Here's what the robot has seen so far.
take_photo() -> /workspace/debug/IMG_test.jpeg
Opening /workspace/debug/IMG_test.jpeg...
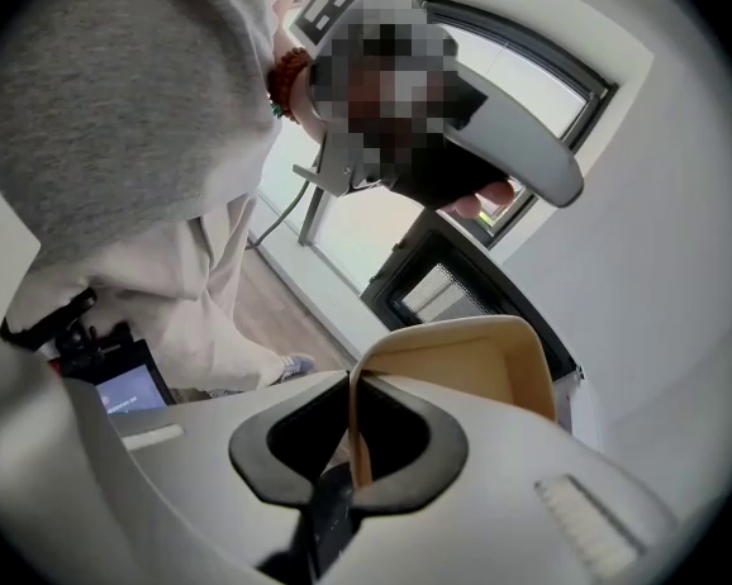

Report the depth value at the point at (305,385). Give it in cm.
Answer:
8.6 cm
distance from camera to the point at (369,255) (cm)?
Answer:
121.3 cm
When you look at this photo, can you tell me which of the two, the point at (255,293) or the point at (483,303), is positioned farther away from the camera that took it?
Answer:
The point at (255,293)
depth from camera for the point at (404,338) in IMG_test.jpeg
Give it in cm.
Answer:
11.4 cm
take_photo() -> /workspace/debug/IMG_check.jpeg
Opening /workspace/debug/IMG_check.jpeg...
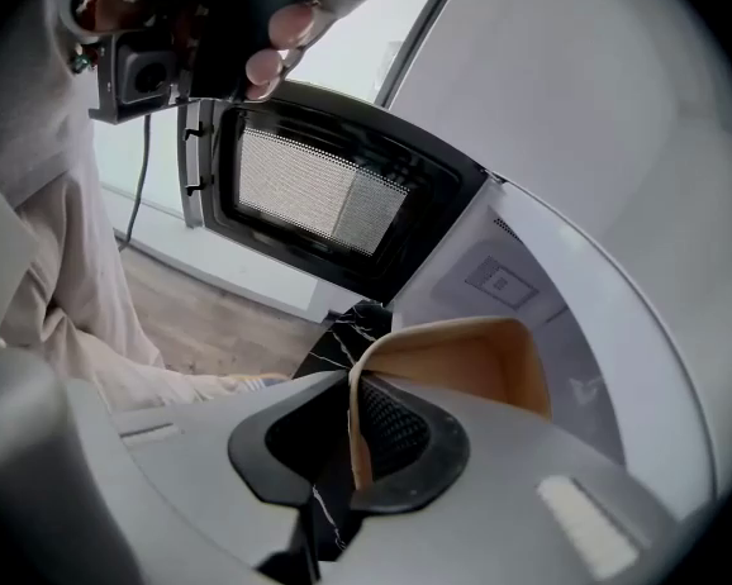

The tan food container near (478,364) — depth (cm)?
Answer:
14.1 cm
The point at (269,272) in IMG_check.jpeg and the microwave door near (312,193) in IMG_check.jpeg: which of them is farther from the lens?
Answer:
The point at (269,272) in IMG_check.jpeg
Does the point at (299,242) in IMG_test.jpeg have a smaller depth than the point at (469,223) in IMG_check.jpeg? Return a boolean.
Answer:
False
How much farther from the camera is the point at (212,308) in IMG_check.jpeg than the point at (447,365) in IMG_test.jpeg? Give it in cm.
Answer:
65.8 cm
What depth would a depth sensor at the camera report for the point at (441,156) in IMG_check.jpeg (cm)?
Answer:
15.3 cm
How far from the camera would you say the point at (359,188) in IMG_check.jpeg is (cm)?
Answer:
20.1 cm
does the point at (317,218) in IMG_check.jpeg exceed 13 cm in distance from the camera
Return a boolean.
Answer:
True
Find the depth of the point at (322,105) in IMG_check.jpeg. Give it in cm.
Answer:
13.1 cm
